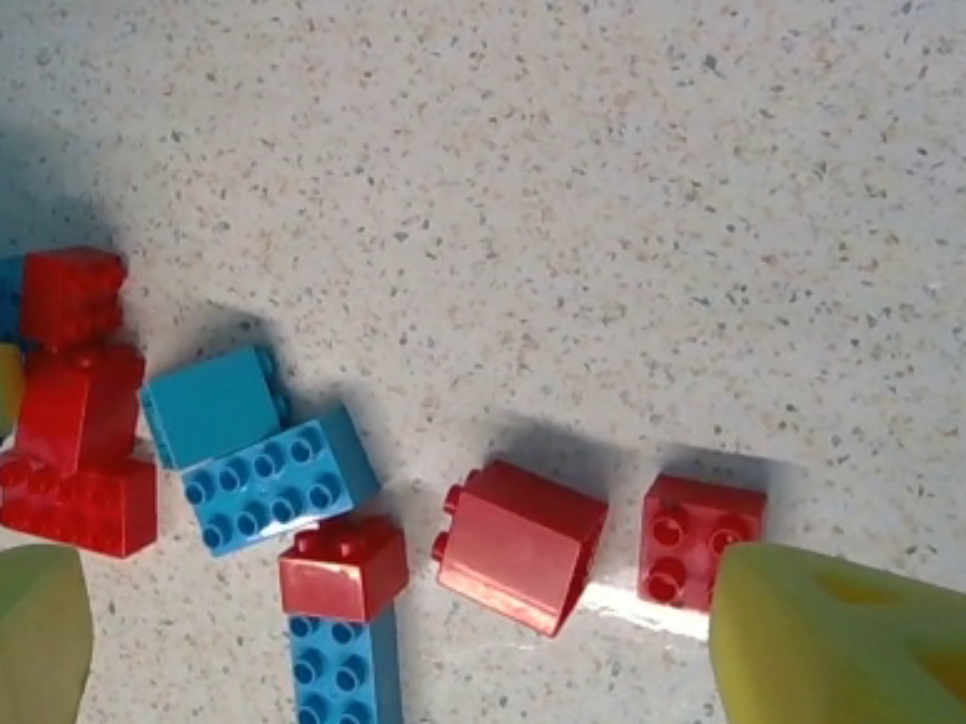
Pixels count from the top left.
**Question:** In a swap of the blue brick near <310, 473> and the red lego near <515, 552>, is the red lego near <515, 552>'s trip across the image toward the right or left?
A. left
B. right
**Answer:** A

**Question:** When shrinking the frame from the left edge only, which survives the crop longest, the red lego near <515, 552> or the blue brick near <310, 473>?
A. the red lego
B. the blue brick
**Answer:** A

